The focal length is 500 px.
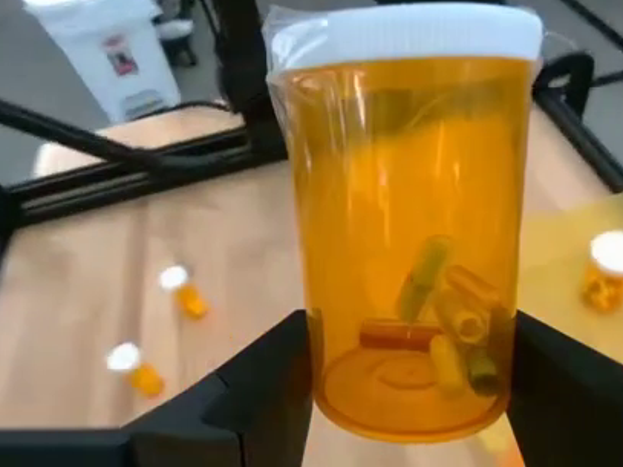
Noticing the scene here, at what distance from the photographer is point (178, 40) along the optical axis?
2.689 m

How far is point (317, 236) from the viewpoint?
0.277 ft

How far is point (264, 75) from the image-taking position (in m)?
0.572

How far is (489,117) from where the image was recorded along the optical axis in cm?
7.4

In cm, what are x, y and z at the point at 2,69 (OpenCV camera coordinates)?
(-176.2, -93.6, 298.4)

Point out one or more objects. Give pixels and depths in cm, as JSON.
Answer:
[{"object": "orange medicine bottle", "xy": [407, 227], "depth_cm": 7.7}]

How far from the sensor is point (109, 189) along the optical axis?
680mm

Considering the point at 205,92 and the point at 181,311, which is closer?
the point at 181,311

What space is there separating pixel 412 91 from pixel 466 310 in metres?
0.036

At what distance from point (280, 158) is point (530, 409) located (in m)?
0.609

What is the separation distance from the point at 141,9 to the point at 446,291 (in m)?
2.330

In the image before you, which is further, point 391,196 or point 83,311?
point 83,311

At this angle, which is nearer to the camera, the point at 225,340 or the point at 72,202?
the point at 225,340

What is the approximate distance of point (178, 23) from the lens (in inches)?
102.35

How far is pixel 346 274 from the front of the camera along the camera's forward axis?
8.2 centimetres

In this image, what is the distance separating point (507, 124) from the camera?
7.5cm

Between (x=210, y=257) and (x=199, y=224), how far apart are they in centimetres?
6.1

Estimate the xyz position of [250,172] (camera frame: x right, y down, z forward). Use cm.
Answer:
(-8.0, -8.2, 67.3)
